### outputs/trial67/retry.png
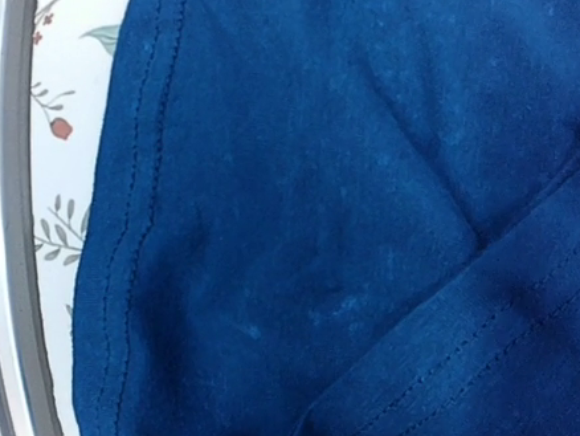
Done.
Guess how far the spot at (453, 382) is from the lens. Around 8.5 cm
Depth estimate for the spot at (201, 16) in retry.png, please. Around 10.7 cm
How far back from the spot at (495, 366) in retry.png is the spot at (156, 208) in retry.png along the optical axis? Around 2.2 cm
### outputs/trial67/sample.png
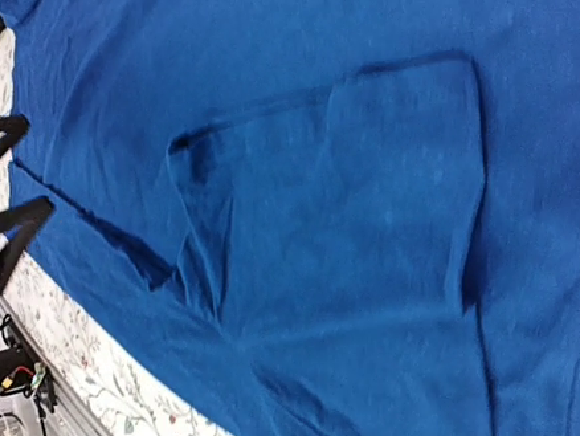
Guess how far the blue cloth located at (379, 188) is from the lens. Around 17.9 cm
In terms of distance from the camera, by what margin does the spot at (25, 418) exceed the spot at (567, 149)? Around 57.8 cm
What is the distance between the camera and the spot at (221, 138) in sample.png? Around 23.6 cm
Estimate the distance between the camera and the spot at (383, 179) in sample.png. Around 17.7 cm
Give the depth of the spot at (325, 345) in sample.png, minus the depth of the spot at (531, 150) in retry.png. 10.8 cm
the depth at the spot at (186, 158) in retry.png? Around 10.6 cm
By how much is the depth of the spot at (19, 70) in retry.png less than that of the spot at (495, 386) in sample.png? 3.0 cm
